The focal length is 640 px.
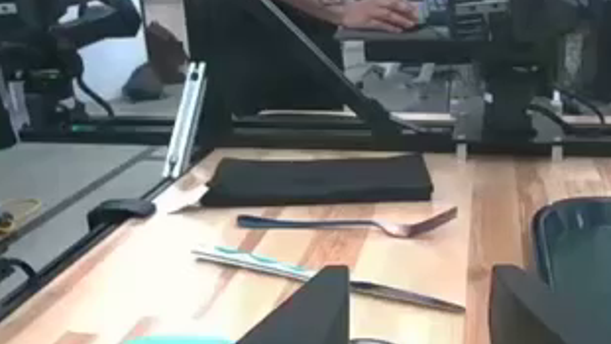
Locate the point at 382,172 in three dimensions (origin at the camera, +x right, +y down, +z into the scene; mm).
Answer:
(81, 0, 666)

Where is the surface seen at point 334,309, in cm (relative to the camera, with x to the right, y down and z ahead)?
(0.4, 1.8, 8.5)

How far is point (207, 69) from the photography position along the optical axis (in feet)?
2.56

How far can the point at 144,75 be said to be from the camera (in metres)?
4.53

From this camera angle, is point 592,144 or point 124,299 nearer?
point 124,299

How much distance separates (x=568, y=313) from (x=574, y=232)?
47.3cm

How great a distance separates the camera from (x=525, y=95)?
70.5 centimetres

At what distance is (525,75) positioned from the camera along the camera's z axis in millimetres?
701

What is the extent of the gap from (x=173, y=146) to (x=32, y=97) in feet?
0.82

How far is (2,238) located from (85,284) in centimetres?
230.8

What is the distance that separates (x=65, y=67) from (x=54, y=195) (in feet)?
7.65

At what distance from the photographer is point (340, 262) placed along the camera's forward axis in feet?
1.64

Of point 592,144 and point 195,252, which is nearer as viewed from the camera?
point 195,252

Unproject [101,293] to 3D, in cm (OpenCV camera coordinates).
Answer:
(-14.9, 8.9, 48.0)

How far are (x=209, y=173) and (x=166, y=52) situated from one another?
13.514ft

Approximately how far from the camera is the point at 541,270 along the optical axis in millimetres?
441

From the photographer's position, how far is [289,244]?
21.15 inches

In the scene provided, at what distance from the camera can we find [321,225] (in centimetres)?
56.9

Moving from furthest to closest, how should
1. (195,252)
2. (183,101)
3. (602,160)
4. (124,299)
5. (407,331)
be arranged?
(183,101)
(602,160)
(195,252)
(124,299)
(407,331)

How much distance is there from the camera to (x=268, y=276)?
1.602 ft

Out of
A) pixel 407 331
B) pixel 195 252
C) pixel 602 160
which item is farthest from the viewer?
pixel 602 160

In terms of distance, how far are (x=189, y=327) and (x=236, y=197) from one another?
212mm
